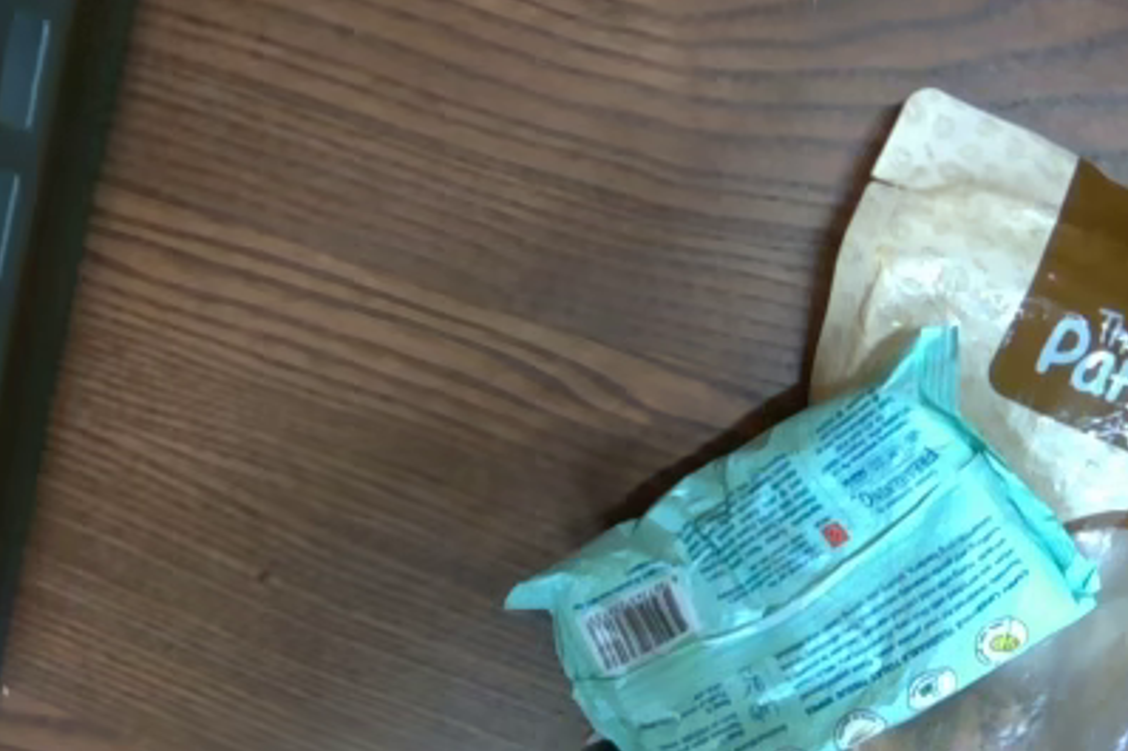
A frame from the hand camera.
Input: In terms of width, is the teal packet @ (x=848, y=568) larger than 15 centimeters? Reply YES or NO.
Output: NO
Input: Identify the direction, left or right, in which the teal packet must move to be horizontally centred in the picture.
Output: Left
